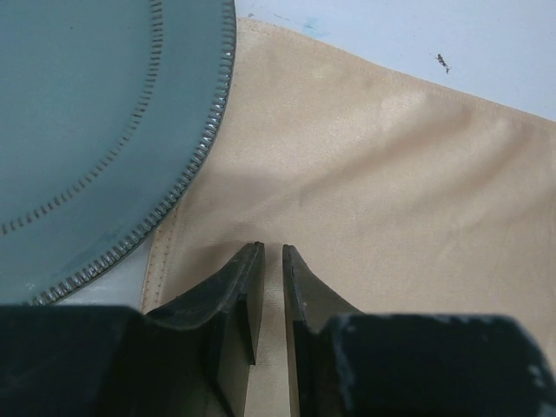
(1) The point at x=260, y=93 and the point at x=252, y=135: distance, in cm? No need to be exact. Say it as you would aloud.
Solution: two centimetres
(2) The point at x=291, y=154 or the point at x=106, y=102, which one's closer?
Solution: the point at x=106, y=102
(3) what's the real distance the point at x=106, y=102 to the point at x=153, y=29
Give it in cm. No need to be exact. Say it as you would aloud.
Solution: three centimetres
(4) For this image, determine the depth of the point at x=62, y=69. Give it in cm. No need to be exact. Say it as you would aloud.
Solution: twelve centimetres
